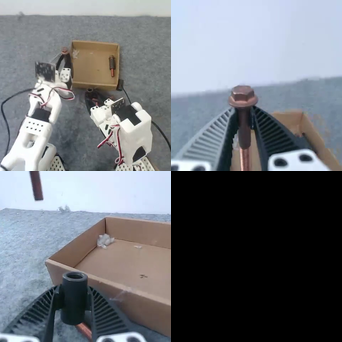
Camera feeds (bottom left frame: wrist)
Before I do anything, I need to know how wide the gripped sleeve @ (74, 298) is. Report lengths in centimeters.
About 1.7 cm.

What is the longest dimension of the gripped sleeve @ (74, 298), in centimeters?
About 3.9 cm.

